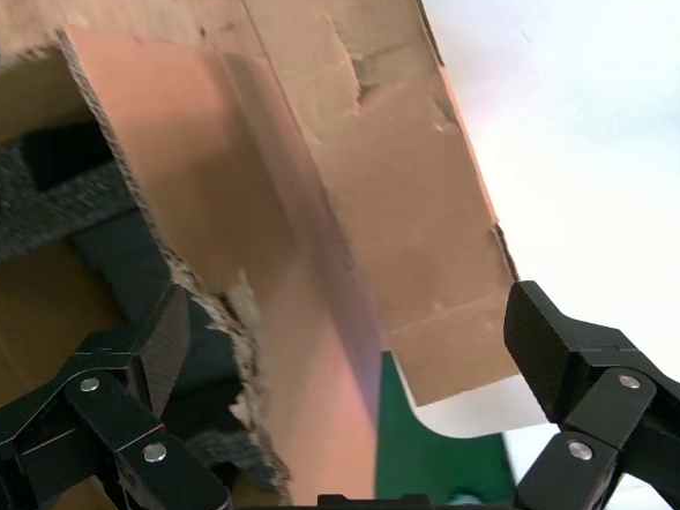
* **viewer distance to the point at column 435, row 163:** 0.18m
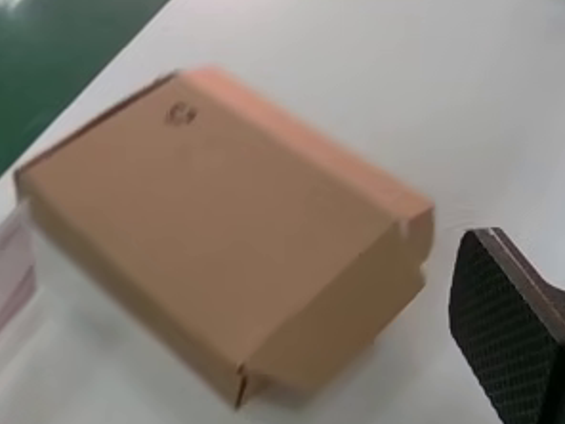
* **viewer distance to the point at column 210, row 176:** 0.64m
